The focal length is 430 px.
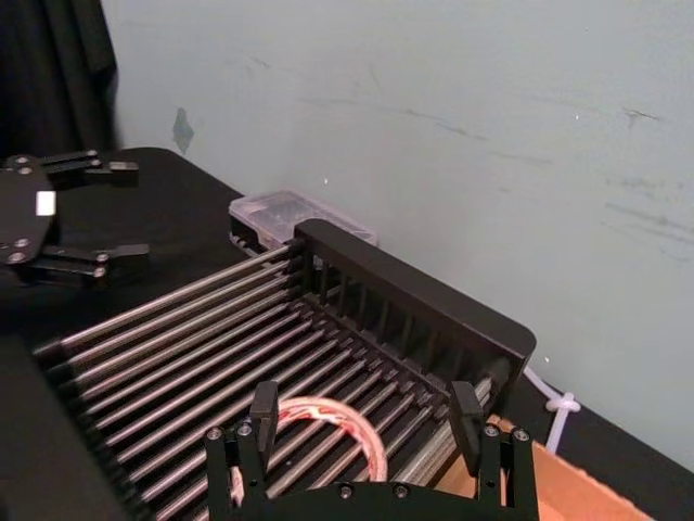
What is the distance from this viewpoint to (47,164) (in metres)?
0.287

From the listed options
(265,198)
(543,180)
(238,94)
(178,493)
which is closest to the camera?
(178,493)

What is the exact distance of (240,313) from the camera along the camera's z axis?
357mm

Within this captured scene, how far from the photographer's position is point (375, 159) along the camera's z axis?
43.2cm

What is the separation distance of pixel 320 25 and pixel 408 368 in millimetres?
344

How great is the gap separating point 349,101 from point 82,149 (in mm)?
693

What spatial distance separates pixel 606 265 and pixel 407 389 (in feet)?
0.565

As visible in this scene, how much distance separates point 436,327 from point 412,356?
0.210ft

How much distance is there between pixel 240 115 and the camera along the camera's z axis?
57.6 centimetres

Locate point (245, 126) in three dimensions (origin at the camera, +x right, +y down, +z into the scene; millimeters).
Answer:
(-141, -190, 576)

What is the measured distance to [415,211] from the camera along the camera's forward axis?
1.368ft

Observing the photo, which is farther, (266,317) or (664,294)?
(266,317)

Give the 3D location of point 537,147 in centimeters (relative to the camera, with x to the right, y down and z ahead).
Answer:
(14.0, -8.9, 31.6)

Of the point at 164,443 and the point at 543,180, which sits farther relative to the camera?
the point at 543,180

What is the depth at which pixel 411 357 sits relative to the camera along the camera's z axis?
0.354m

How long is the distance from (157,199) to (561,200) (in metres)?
0.504

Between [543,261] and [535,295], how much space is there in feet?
0.107

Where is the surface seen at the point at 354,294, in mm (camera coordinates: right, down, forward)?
(4, 27, 409)

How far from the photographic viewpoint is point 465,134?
35.3 cm

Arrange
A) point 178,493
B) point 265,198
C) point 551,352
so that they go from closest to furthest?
point 178,493 < point 551,352 < point 265,198

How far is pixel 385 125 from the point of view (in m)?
0.409

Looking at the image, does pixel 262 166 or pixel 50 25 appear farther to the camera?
pixel 50 25

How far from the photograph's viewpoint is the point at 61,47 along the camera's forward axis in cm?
77.0
